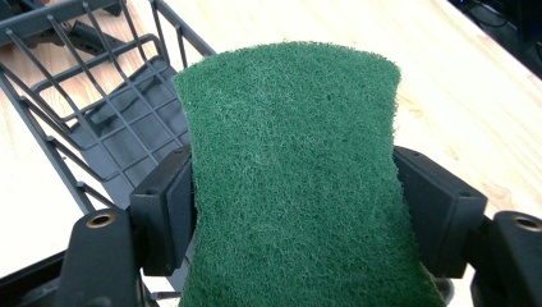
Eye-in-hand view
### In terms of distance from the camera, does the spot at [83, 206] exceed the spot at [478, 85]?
No

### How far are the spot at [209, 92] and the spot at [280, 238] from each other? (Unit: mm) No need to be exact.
44

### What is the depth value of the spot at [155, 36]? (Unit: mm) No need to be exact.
206

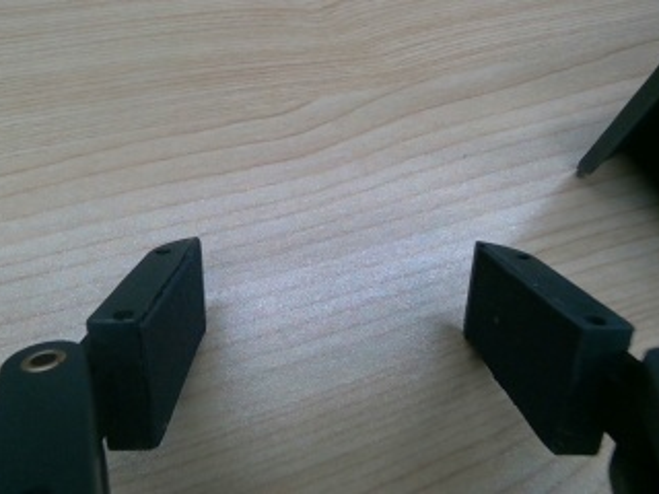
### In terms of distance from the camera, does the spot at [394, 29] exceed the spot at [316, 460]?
Yes

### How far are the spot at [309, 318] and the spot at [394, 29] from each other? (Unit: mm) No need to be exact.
118

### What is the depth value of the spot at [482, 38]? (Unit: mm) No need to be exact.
170

